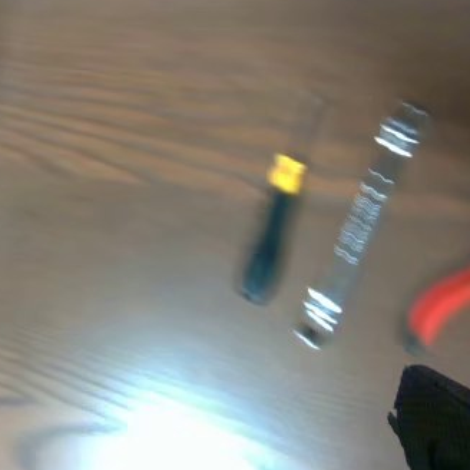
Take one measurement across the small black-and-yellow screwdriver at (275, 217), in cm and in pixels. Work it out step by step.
True size ≈ 14.9 cm
Edges: (252, 302), (310, 95)
Apparent size = √((310 - 252)² + (302 - 95)²) = 215 px
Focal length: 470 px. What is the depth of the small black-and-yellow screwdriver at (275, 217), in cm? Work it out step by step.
Depth = focal length × true size / apparent size = 470 × 14.9 / 215 = 32.6 cm
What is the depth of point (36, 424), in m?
0.362
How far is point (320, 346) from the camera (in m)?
0.305
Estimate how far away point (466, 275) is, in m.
0.283
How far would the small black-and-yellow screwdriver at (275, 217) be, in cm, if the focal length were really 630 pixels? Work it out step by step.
Depth = focal length × true size / apparent size = 630 × 14.9 / 215 = 43.7 cm
